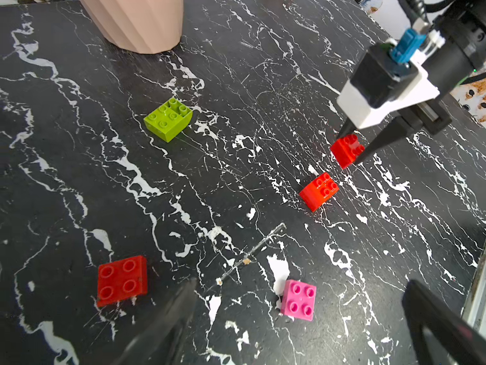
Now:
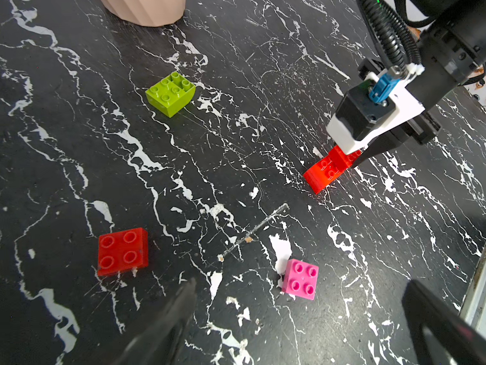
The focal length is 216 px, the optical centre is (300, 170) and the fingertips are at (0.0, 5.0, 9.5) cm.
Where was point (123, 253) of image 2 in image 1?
[122, 282]
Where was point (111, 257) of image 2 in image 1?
[111, 287]
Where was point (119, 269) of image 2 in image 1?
[118, 299]
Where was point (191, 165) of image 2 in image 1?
[189, 189]
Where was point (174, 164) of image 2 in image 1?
[172, 189]
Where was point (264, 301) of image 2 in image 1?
[263, 323]
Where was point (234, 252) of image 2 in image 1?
[232, 275]
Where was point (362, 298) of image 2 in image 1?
[360, 316]
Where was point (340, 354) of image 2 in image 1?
out of view
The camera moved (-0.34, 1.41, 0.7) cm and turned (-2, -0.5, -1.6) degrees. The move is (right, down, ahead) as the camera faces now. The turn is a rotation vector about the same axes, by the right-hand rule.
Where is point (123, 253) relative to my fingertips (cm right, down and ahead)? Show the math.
Match in image 1: (122, 282)
Lens distortion: small, but non-square pixels can throw off triangulation
Estimated depth ≈ 19.0 cm
Right of the camera ≈ -15.6 cm
Down from the camera ≈ 6.8 cm
From the fingertips = (right, down, depth) - fingertips = (-15.6, 6.8, 19.0) - (0.0, 5.0, 9.5) = (-15.6, 1.8, 9.5) cm
Between the fingers? no
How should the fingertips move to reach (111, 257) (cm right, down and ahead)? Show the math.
Match in image 1: (111, 287)
Lens distortion: small, but non-square pixels can throw off triangulation
Estimated depth ≈ 18.3 cm
Right of the camera ≈ -16.0 cm
Down from the camera ≈ 6.9 cm
From the fingertips = (right, down, depth) - fingertips = (-16.0, 6.9, 18.3) - (0.0, 5.0, 9.5) = (-16.0, 1.9, 8.8) cm
Between the fingers? no
